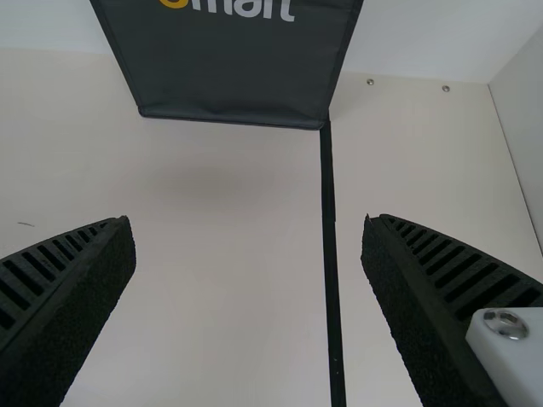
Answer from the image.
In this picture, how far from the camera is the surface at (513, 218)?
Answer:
Approximately 50.0 cm
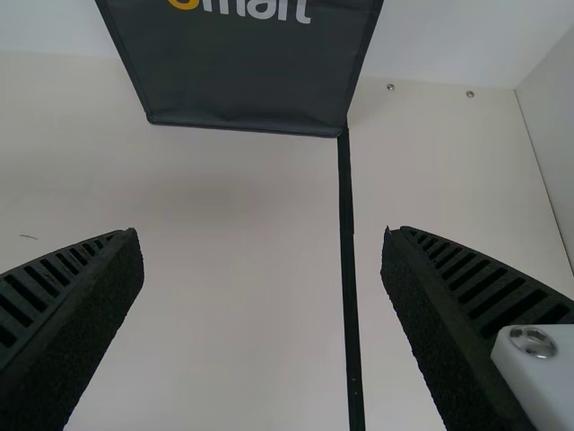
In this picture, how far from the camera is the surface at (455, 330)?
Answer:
Approximately 7.1 cm
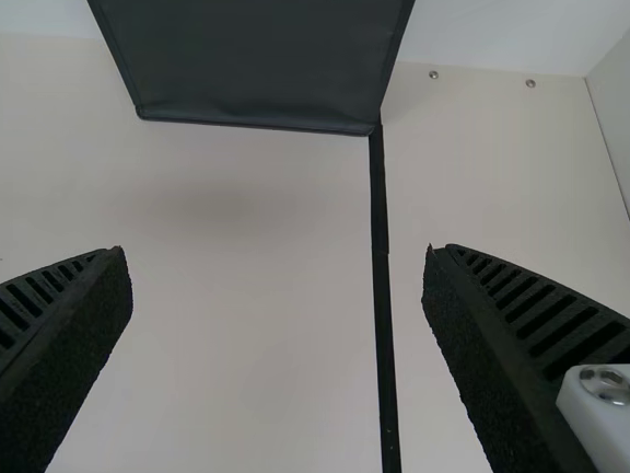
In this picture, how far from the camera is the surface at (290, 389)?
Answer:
Approximately 41.0 cm
